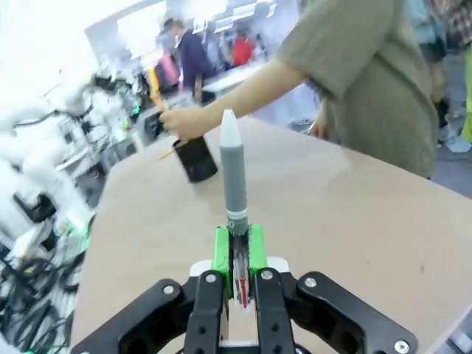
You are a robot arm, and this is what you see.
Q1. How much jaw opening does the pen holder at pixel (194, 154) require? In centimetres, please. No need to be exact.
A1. 7

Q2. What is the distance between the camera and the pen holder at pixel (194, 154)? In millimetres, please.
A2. 597

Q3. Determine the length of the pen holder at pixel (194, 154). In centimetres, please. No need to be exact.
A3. 10

